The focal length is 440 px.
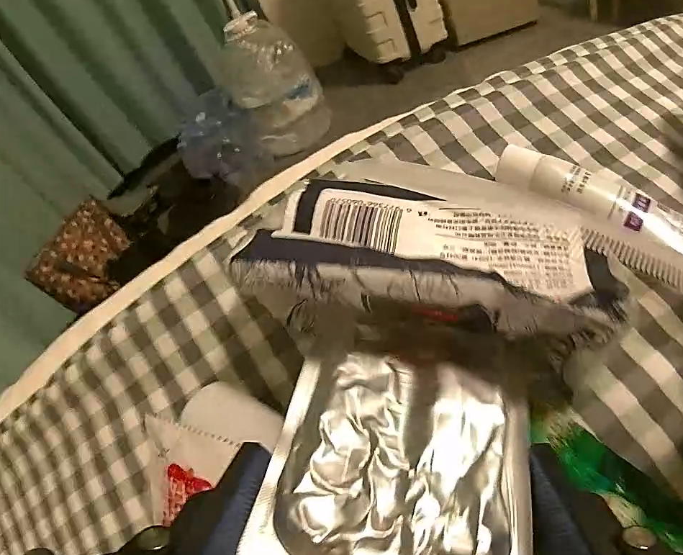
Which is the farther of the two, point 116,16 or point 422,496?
point 116,16

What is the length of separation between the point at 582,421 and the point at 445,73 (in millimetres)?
1353

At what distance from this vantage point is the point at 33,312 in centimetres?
90.3

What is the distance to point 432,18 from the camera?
1.188 metres

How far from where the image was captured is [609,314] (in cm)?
9.1

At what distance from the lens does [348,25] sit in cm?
129.9

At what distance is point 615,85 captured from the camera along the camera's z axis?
0.585ft

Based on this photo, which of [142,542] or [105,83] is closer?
[142,542]

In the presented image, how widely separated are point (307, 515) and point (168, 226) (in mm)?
1198

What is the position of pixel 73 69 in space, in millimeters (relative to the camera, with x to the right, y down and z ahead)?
(-963, -763, 1236)

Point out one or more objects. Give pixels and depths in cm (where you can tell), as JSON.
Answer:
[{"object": "checked bed", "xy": [628, 88], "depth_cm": 17.6}, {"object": "printed packet", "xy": [434, 247]}, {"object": "foil pouch", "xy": [398, 484], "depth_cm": 8.8}]

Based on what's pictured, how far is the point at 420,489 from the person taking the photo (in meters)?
0.087

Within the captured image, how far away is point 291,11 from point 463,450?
5.322ft

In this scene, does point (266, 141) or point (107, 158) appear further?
point (107, 158)

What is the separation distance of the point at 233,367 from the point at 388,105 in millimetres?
1218

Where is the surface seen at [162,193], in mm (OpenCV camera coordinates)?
(-579, -281, 1333)

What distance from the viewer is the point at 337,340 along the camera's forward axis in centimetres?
11.4

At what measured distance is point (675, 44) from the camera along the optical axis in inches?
7.02
